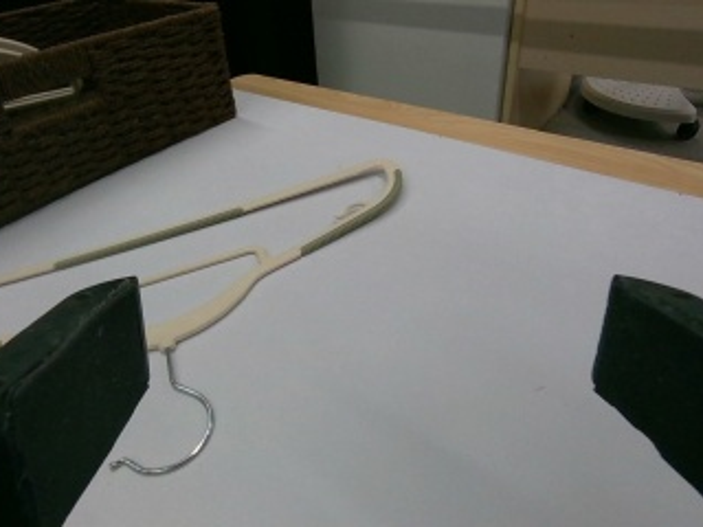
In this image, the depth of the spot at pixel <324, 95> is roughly 0.627 metres.
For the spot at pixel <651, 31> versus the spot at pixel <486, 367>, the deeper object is the spot at pixel <651, 31>.
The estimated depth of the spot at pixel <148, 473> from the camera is 0.218 metres.
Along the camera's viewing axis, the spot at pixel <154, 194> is 0.424 metres out.
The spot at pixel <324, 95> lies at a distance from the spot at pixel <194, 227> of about 0.332 metres.
